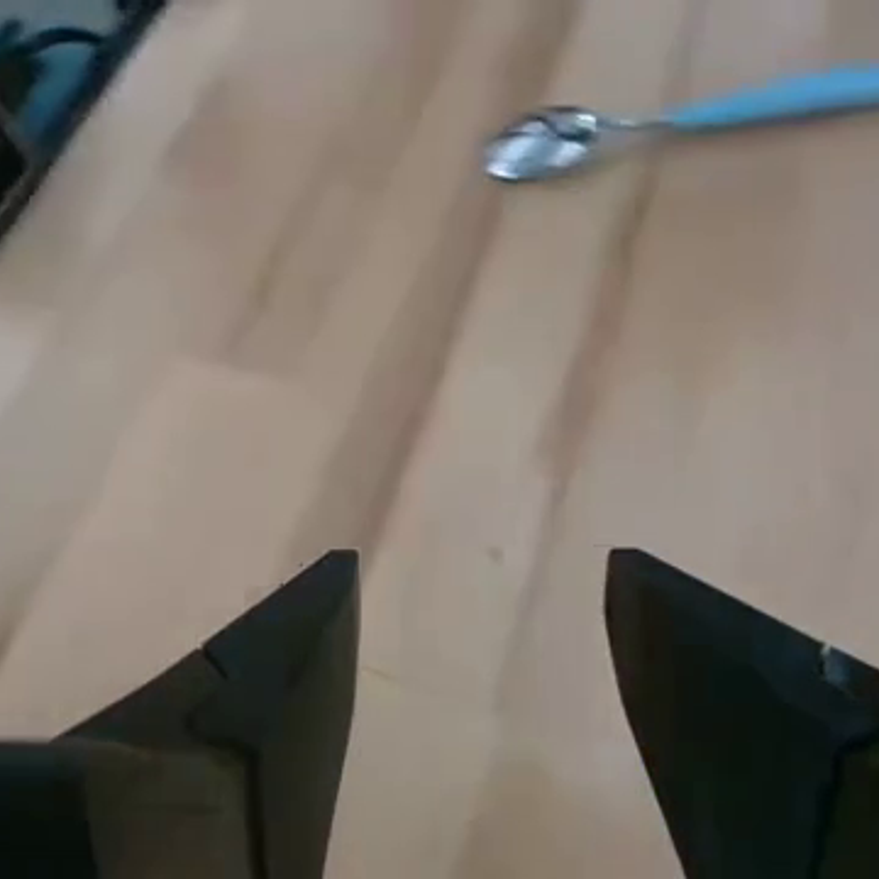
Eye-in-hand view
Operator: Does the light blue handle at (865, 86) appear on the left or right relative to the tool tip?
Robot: right
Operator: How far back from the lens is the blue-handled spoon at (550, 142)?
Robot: 29.3 cm
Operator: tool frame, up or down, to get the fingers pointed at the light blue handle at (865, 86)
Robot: up
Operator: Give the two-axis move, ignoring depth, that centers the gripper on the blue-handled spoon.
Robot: right: 4.2 cm / up: 5.7 cm
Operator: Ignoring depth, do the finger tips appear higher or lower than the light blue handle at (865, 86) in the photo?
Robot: lower
